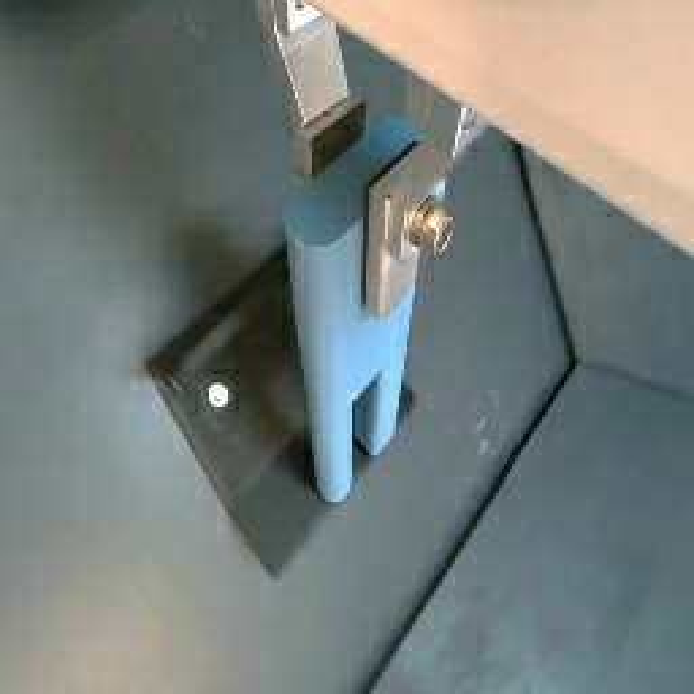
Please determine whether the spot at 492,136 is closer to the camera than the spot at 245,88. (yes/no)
No.
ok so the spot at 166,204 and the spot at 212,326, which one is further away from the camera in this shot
The spot at 166,204.
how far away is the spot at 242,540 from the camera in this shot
About 0.25 meters.
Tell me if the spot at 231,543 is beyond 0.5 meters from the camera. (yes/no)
No.
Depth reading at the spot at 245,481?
About 0.25 meters.
